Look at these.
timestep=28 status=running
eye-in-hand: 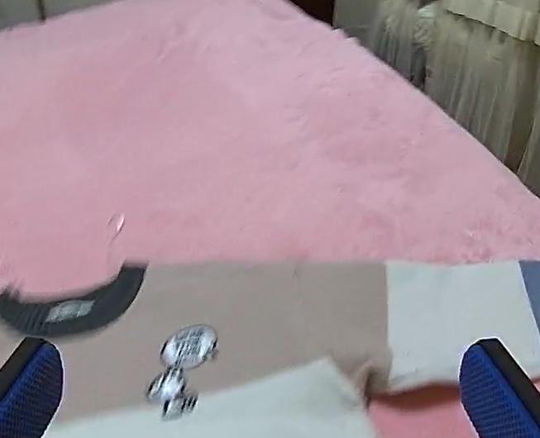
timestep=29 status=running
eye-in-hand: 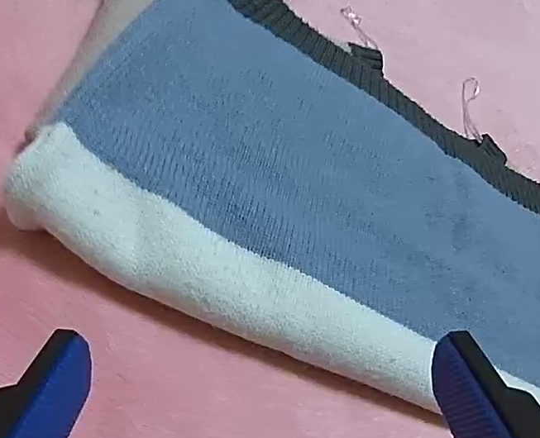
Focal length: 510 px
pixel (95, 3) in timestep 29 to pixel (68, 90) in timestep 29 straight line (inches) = 4
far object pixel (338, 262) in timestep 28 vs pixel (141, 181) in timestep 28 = pixel (141, 181) in timestep 28
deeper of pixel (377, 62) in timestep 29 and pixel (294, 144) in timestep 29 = pixel (377, 62) in timestep 29
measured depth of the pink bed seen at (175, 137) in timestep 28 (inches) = 29
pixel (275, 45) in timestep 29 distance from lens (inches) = 12
